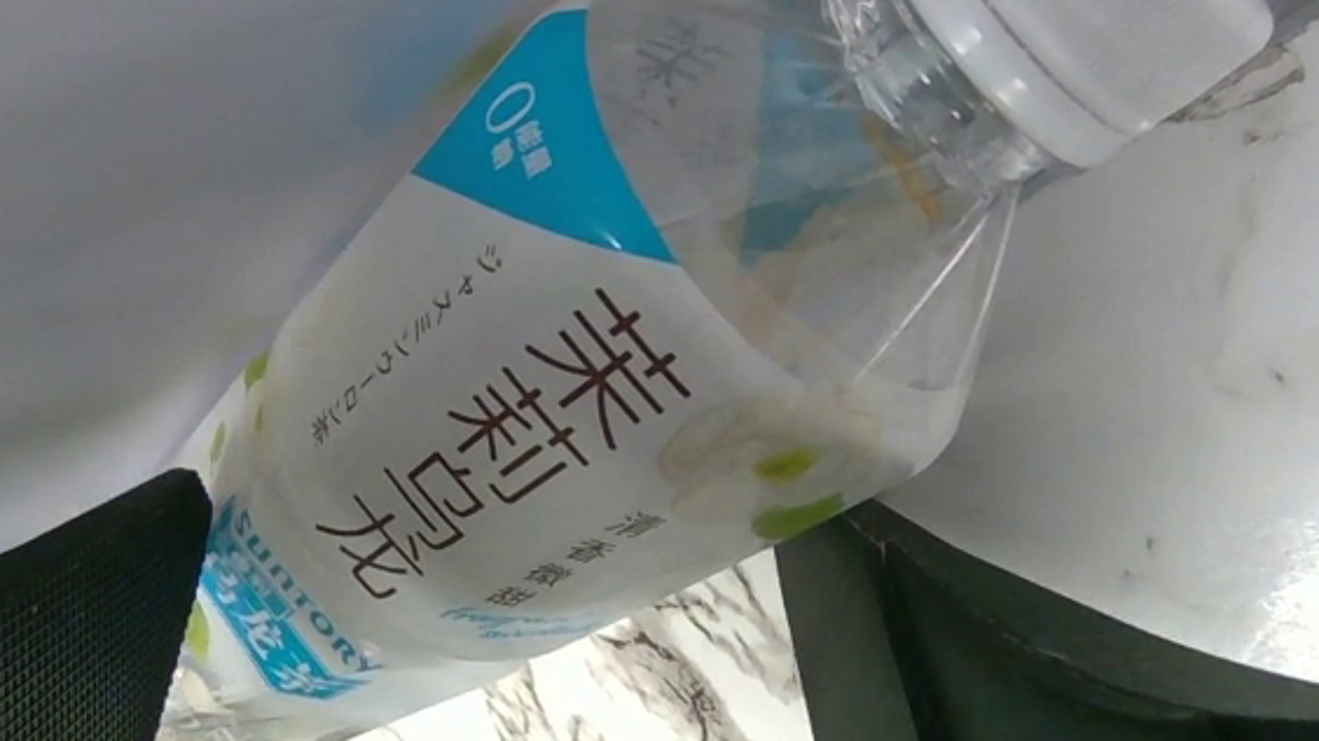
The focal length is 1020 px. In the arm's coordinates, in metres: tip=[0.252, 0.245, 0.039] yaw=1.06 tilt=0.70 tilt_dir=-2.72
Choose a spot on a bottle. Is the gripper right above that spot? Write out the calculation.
Bottle: pixel (623, 351)
Spot straight below the gripper: (490, 489)
Offset right in the picture ≈ 0.035 m
Offset up in the picture ≈ 0.044 m
Picture right, in the arm's axes = (cos(yaw), sin(yaw)) = (cos(1.06), sin(1.06)) = (0.489, 0.872)
Picture up, in the arm's axes = (-sin(yaw), cos(yaw)) = (-0.872, 0.489)
Move = offset right × picture right + offset up × picture up = 0.035 × (0.489, 0.872) + 0.044 × (-0.872, 0.489) = (-0.021, 0.052) m
New position = tip + move = (0.252, 0.245) + (-0.021, 0.052) = (0.231, 0.297) m
Distance to move = √((-0.021)² + 0.052²) = 0.056 m
Lined up (within 0.02 m)? 0.056 ≥ 0.02, so no
